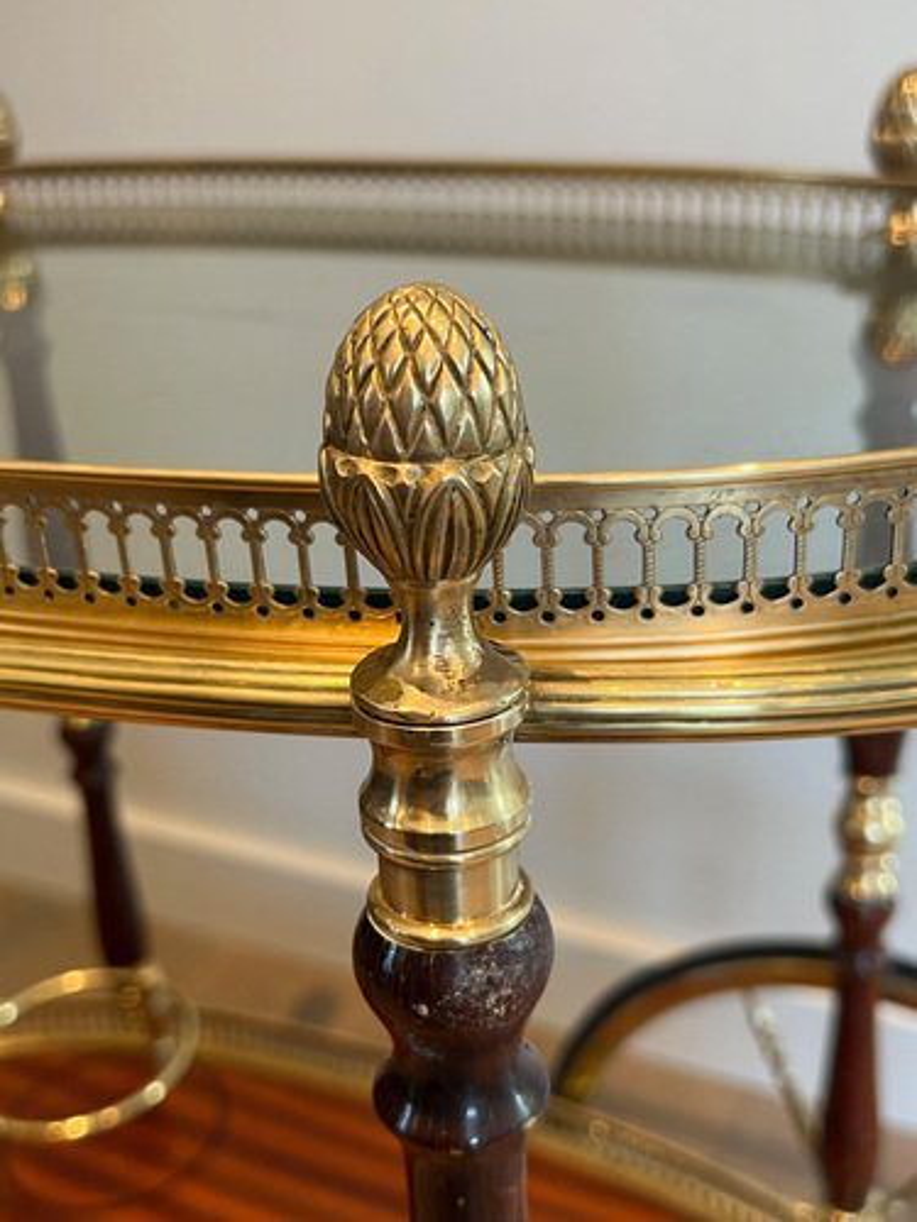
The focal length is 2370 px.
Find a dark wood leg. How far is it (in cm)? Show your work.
Location: (861, 969)
Opposite edges: (847, 1208), (881, 734)
Apparent span = sqrt((881 - 847)^2 + (1208 - 734)^2) = 475 px
Real span: about 17.0 cm
Distance from the camera = focal length * real span / apparent span = 2370 * 17.0 / 475 = 84.8 cm
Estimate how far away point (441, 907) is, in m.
0.533
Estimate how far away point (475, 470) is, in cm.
49.9
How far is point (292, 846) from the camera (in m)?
1.149
